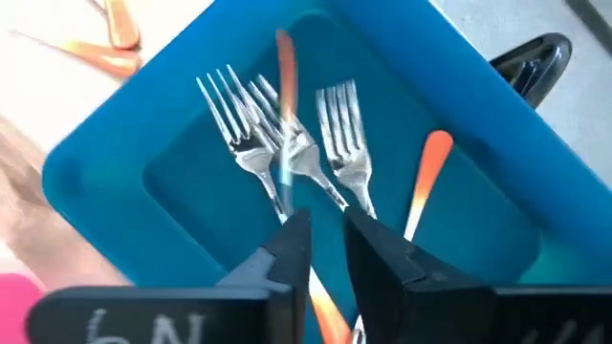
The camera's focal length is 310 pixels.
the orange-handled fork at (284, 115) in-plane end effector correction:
Left by 23 mm, up by 19 mm.
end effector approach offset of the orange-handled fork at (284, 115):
111 mm.
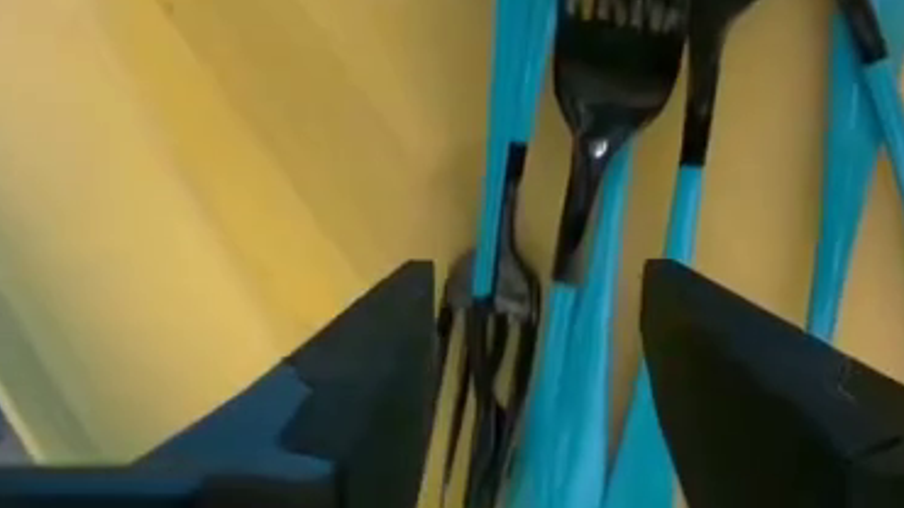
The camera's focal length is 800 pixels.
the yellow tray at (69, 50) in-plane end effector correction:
Left by 104 mm, up by 18 mm.
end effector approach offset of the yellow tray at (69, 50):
79 mm.
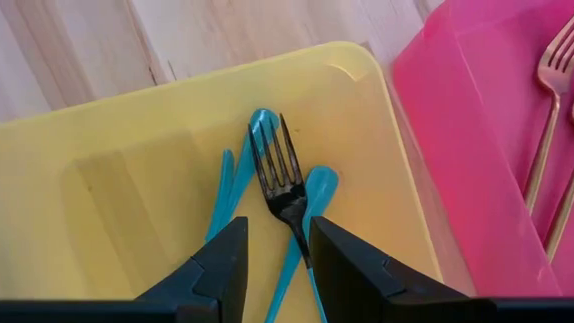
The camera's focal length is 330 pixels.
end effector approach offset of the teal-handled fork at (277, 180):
94 mm.
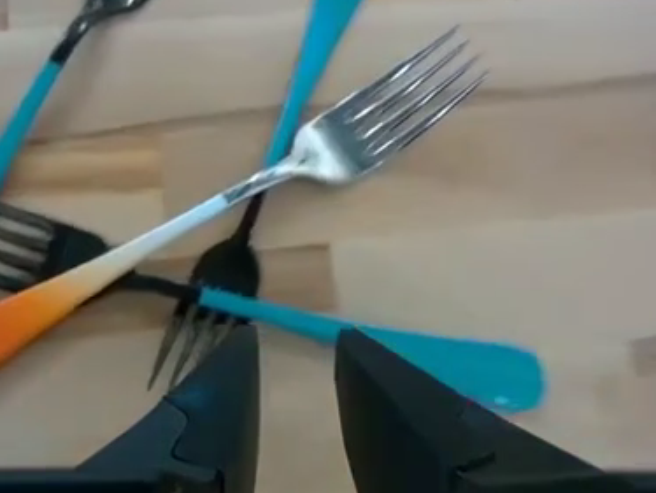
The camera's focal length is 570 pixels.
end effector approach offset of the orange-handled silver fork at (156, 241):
80 mm.
